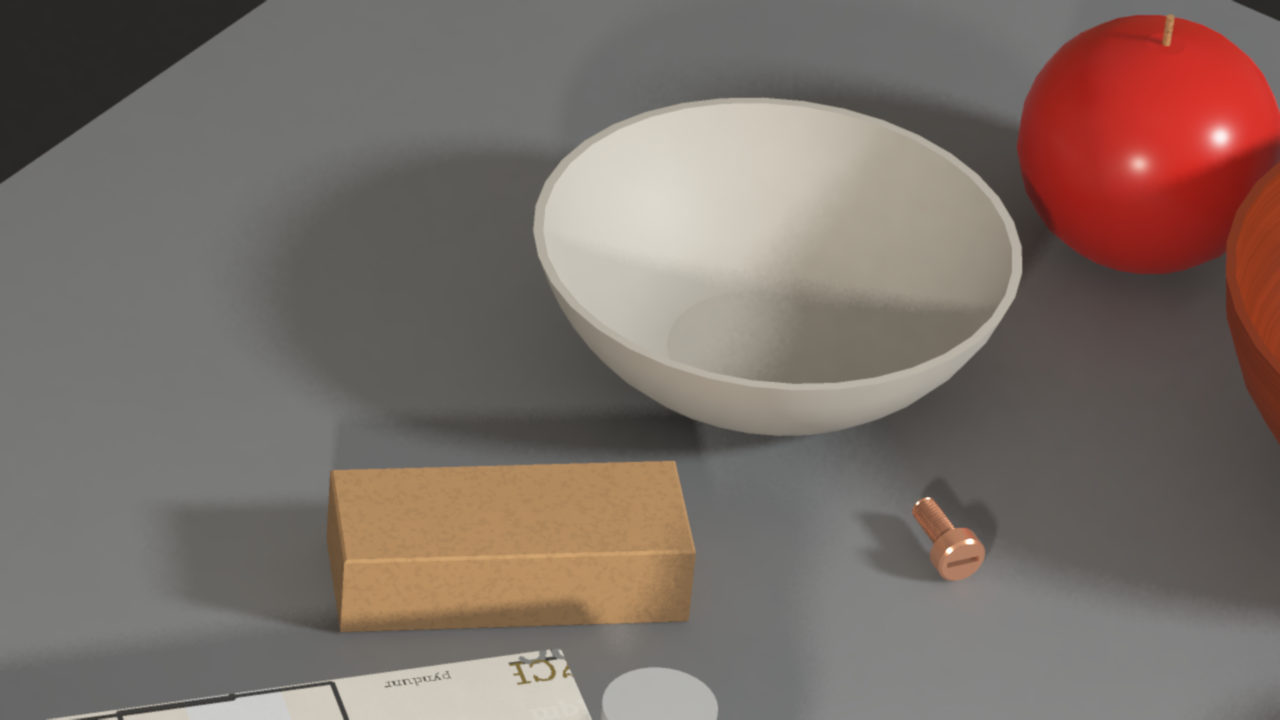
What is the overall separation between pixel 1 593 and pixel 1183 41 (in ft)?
1.350

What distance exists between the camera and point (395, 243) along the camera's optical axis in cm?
181.3

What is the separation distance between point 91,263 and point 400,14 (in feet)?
0.567

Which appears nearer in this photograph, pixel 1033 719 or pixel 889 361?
pixel 1033 719

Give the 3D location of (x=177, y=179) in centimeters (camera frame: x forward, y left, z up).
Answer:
(183.1, 14.6, 5.7)

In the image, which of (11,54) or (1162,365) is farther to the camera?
(11,54)

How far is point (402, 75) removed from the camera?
1.886 metres

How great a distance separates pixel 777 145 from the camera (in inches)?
71.30

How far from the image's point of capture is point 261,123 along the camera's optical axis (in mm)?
1859

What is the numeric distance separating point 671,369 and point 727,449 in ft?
0.177

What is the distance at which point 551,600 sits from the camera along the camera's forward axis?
1665 mm

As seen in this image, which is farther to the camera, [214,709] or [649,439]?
[649,439]

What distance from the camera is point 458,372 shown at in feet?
5.785

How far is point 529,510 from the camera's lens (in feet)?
5.479

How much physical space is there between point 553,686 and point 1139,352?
0.287m

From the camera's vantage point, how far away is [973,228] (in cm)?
178.1

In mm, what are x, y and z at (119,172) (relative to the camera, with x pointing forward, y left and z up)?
(1832, 164, 59)
